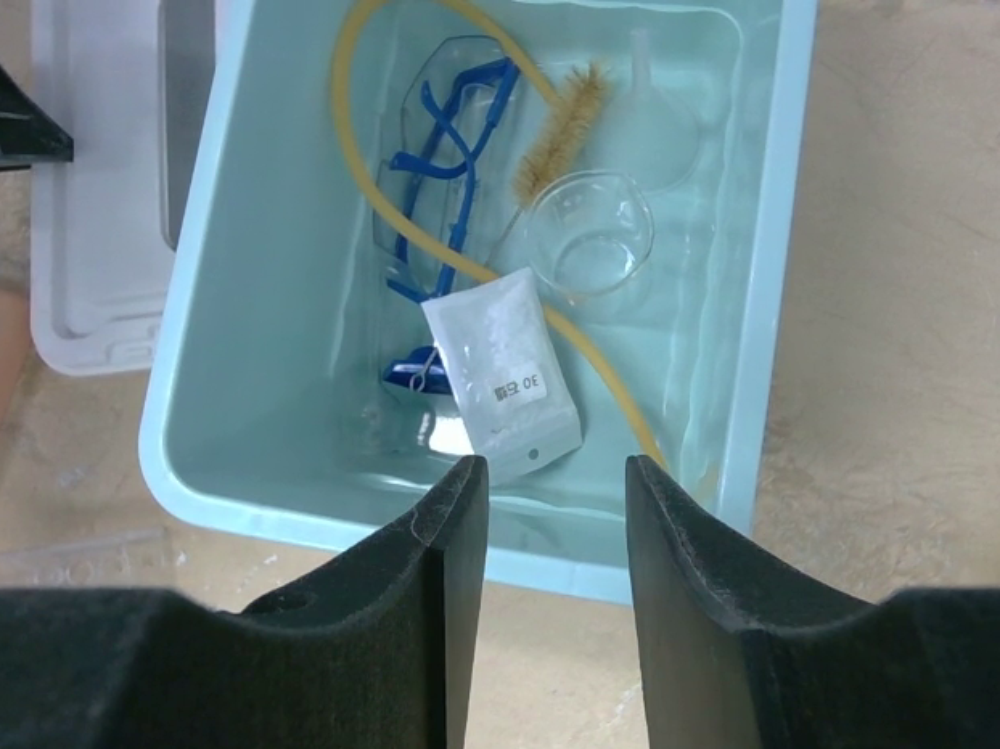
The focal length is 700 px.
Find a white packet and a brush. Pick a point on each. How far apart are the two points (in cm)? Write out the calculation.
White packet: pixel (504, 378), depth: about 33.7 cm
Brush: pixel (560, 137), depth: about 38.4 cm
Difference in the image plane: about 13.7 cm
Depth difference = 38.4 - 33.7 = 4.7 cm
Total distance = sqrt(difference in the image plane^2 + depth difference^2) = sqrt(13.7^2 + 4.7^2) = 14.5 cm
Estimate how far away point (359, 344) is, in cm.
36.2
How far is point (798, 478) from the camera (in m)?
0.356
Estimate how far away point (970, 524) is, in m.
0.344
